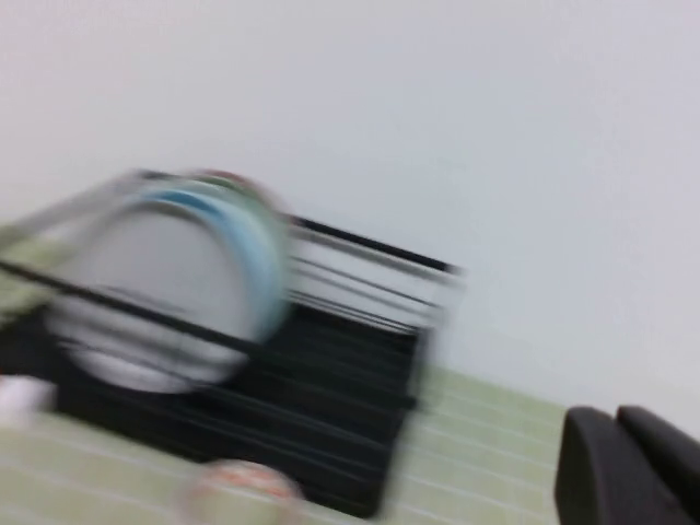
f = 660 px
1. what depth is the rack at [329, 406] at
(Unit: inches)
It's 25.7 in away.
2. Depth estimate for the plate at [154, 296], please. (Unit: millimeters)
Roughly 639 mm.
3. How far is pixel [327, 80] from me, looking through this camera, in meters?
0.729 m.
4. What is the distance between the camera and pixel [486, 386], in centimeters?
About 80.1 cm.
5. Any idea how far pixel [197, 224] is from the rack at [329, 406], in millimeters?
It comes to 217 mm.
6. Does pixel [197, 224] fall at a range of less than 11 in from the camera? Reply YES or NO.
NO
